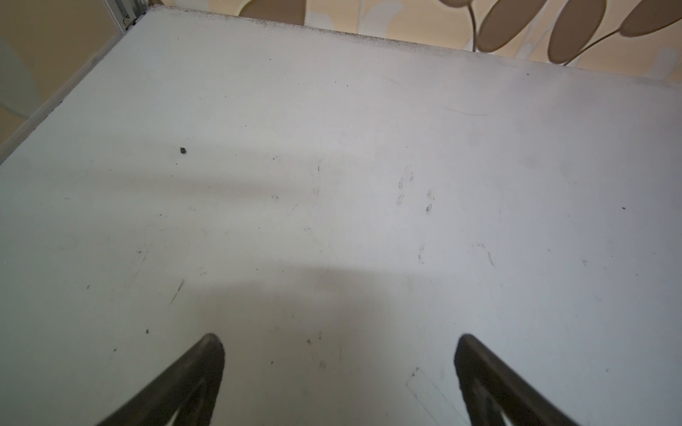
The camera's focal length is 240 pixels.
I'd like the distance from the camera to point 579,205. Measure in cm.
roughly 22.0 cm

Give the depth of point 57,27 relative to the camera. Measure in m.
roughly 0.259 m

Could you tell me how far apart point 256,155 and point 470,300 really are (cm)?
roughly 19.3 cm

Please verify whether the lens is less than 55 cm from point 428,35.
yes

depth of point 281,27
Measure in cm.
roughly 32.4 cm

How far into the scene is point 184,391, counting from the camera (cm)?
roughly 7.2 cm

